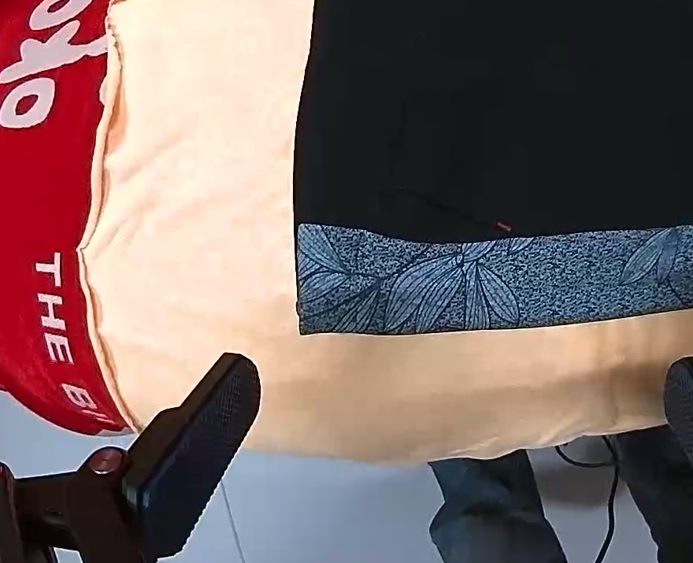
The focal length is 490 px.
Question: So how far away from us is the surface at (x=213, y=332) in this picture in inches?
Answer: 15.7 inches

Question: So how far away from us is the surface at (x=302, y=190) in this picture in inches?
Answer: 14.1 inches

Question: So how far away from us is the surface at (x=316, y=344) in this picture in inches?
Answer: 14.6 inches

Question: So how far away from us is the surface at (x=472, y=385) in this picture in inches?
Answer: 13.2 inches

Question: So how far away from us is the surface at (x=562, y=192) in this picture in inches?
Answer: 11.9 inches

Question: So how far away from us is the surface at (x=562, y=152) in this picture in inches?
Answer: 12.0 inches

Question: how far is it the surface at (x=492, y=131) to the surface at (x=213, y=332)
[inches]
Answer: 10.9 inches

